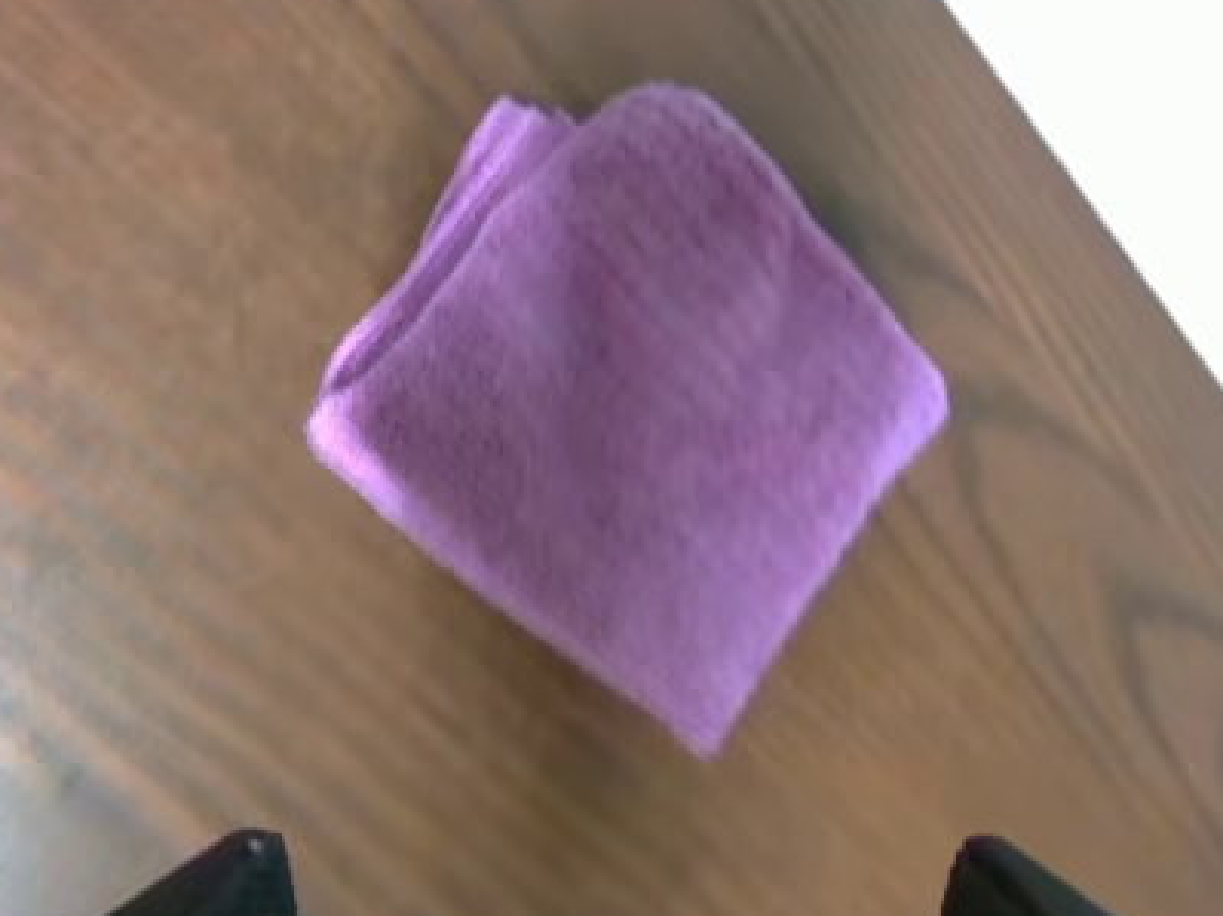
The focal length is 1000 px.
the purple cloth est. width: 140 mm.
